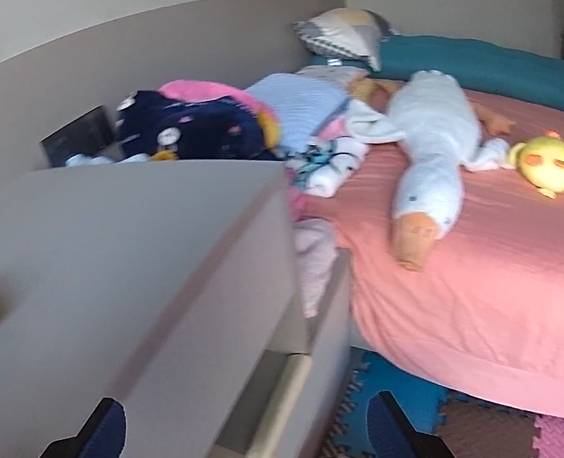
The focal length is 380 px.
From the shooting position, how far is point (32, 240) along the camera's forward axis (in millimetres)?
355

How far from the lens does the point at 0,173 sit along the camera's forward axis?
52.3cm

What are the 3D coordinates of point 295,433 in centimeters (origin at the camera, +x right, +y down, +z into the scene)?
(2.8, 33.8, 57.2)

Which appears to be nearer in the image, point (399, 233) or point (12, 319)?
point (12, 319)

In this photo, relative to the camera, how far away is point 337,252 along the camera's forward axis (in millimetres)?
762

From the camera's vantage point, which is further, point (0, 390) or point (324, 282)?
point (324, 282)

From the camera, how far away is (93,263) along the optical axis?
29.7 cm

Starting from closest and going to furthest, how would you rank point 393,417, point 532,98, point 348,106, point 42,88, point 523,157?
point 393,417, point 42,88, point 523,157, point 348,106, point 532,98

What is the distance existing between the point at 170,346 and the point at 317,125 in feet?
2.558

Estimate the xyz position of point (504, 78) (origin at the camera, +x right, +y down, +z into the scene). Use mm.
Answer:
(1007, -729, 1428)

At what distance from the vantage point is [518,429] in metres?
0.750

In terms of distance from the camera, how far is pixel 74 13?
0.603 meters

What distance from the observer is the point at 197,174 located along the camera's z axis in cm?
40.2

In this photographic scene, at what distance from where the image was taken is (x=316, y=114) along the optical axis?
95.0 centimetres

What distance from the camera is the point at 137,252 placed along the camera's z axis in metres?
0.301

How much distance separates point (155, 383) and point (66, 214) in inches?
10.20

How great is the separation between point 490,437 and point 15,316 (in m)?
1.010

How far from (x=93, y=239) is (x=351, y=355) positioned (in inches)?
34.45

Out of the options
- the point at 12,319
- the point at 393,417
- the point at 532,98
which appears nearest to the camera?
the point at 393,417

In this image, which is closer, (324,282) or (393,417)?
(393,417)

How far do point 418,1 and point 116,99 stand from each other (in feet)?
7.801

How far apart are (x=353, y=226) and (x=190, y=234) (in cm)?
50.4

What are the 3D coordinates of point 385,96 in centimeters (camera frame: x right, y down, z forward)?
(42.3, -55.5, 146.4)
